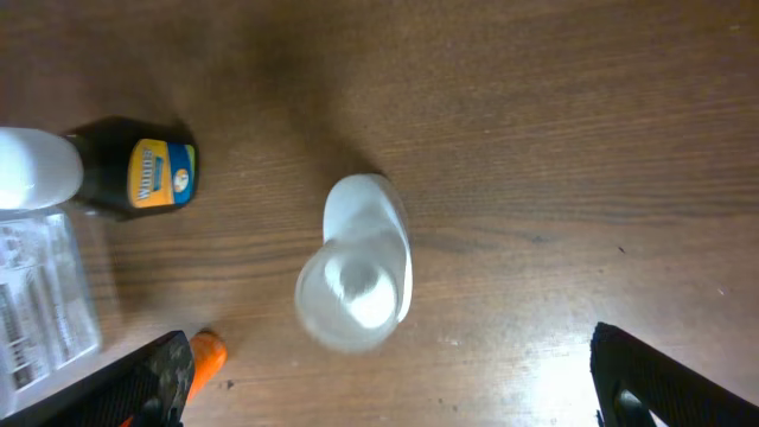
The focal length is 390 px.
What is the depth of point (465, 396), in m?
0.252
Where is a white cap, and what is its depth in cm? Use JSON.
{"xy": [40, 161], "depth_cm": 13.9}
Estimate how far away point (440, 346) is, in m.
0.250
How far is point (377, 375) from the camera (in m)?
0.254
